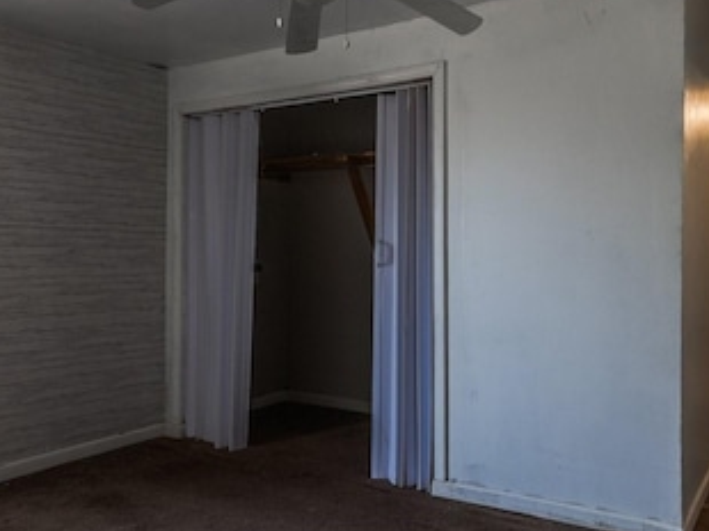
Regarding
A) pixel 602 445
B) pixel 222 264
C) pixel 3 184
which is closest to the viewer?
pixel 602 445

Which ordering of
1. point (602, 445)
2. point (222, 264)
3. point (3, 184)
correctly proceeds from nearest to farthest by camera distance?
point (602, 445)
point (3, 184)
point (222, 264)

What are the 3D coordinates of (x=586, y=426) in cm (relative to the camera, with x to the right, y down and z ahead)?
(102, 70, 314)

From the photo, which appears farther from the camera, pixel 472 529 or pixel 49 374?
pixel 49 374

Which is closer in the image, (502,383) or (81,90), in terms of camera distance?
(502,383)

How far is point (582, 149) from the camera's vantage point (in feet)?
10.3

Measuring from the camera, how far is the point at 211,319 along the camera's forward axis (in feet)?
14.9

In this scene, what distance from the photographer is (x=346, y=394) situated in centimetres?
562

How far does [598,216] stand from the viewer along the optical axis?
3.09m

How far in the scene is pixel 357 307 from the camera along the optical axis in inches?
220

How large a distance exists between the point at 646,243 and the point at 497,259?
0.68 metres

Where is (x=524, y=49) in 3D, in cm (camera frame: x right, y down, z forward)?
(79, -99, 329)

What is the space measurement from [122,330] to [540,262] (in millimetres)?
2610

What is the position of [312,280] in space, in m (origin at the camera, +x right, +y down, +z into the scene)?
(-0.33, 0.12, 5.83)

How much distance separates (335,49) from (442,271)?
139cm

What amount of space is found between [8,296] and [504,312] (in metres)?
2.55

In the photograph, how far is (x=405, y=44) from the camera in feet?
12.1

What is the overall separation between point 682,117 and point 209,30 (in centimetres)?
241

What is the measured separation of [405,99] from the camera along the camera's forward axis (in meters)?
3.74

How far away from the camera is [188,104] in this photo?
4.61 meters

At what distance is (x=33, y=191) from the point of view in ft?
12.9

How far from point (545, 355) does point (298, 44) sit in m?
1.72
